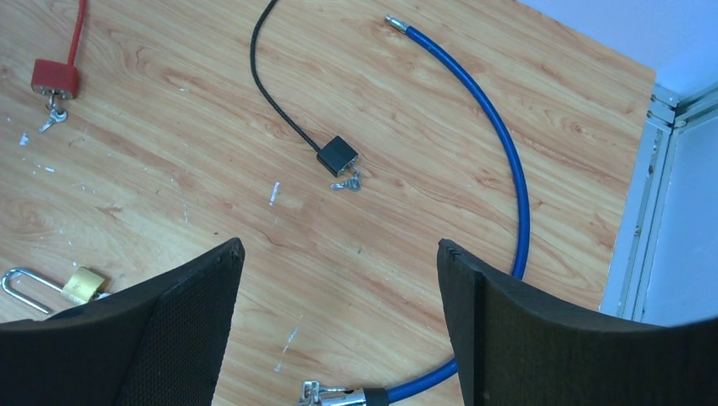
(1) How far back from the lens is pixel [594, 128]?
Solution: approx. 467 mm
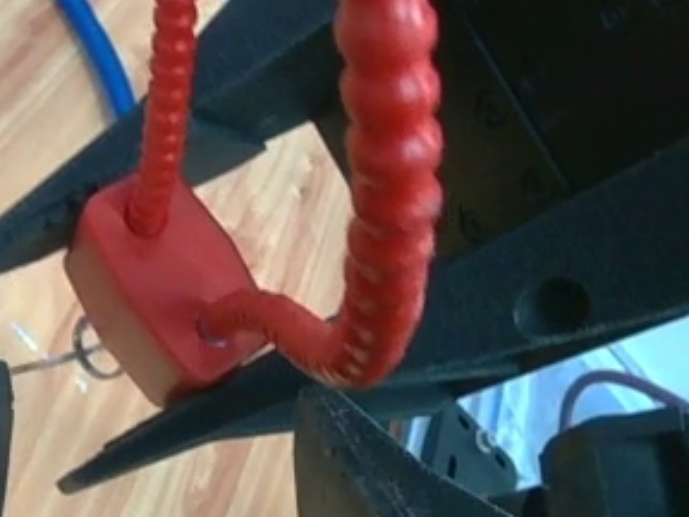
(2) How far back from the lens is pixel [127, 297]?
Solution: approx. 150 mm
